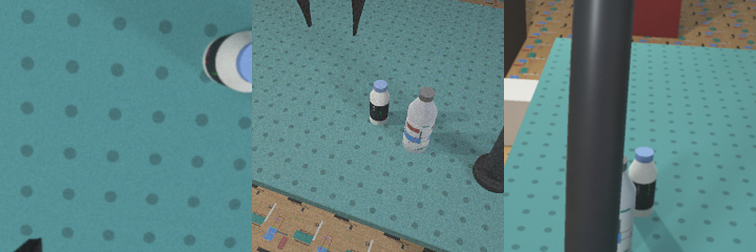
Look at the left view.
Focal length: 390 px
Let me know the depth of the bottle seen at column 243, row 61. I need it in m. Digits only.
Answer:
0.267
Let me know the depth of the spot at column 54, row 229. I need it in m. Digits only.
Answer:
0.420
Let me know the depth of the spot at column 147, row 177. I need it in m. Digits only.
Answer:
0.406
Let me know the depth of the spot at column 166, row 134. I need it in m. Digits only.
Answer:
0.397
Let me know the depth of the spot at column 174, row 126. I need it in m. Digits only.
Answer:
0.395
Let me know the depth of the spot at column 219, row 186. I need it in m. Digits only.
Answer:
0.404
